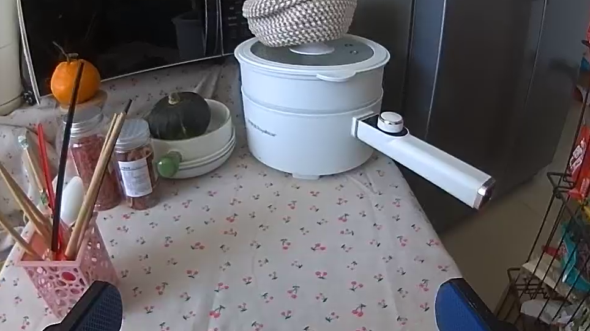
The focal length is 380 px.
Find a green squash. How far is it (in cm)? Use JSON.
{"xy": [180, 116], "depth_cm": 54.9}
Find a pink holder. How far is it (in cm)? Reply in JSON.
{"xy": [62, 281], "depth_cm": 31.5}
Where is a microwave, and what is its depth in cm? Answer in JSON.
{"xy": [123, 6], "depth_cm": 57.7}
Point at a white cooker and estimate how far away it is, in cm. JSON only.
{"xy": [313, 119], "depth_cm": 50.5}
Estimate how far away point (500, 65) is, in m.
0.659
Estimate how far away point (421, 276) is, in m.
0.408
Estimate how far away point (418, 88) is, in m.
0.621
